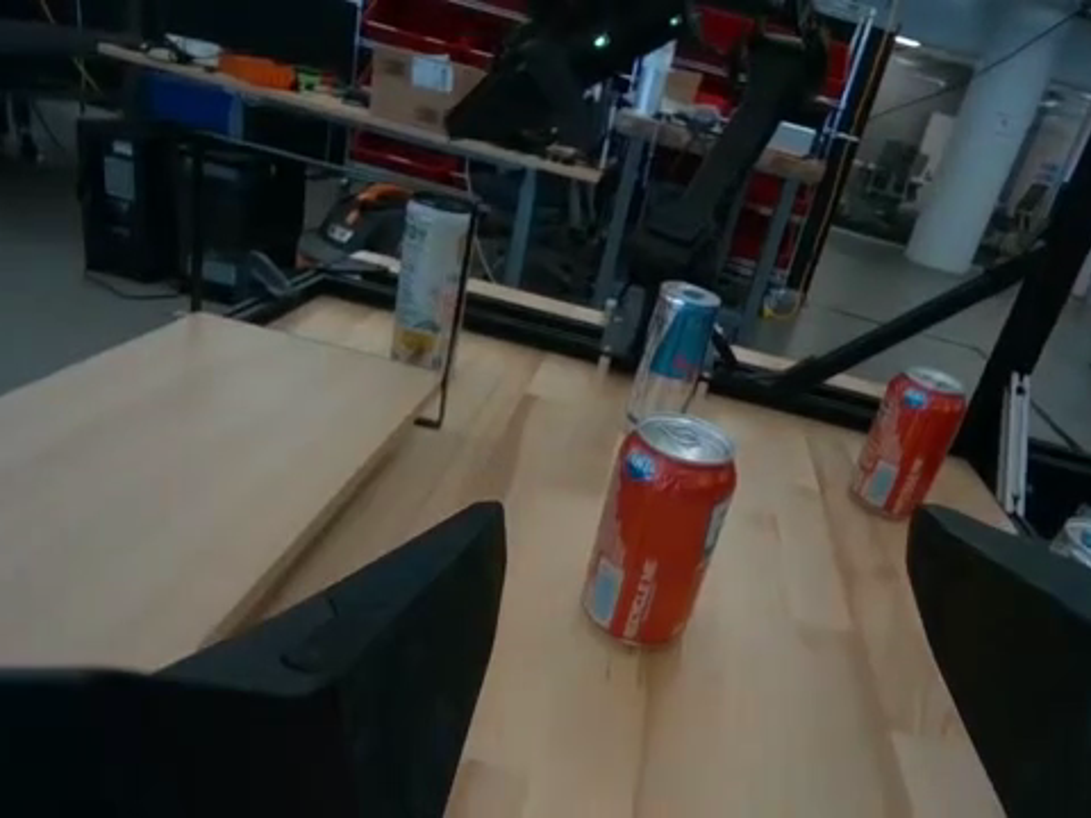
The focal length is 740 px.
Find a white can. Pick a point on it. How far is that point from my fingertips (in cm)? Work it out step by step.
Where the fingertips would meet: pixel (723, 544), depth ≈ 11.0 cm
White can: pixel (439, 214), depth ≈ 58.0 cm
Forward = object depth - fingertip depth = 58.0 - 11.0 = 47.0 cm
Right of the fingertips ≈ -18.0 cm
Down from the fingertips ≈ -17.8 cm
Straight-line distance = sqrt(forward^2 + right^2 + down^2) = sqrt(47.0^2 + (-18.0)^2 + (-17.8)^2) = 53.4 cm
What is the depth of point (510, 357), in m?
0.756
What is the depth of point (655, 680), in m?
0.397
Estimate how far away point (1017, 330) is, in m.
0.769
